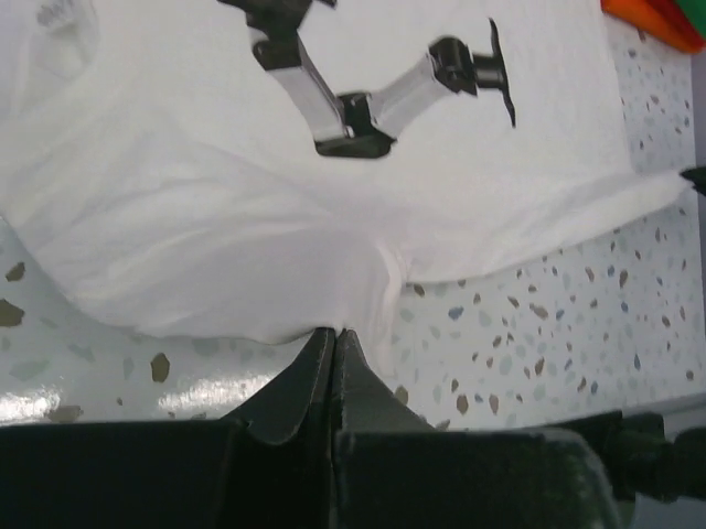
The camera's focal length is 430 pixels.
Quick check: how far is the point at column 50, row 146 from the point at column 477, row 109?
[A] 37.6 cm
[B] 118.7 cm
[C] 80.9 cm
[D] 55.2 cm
[A] 37.6 cm
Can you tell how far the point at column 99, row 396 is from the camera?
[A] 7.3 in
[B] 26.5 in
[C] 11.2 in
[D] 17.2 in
[C] 11.2 in
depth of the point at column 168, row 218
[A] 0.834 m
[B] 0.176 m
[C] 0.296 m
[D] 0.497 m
[C] 0.296 m
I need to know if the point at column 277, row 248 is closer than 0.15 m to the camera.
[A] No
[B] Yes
[A] No
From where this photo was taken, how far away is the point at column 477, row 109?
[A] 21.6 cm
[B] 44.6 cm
[B] 44.6 cm
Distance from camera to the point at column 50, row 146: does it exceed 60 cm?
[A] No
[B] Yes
[A] No
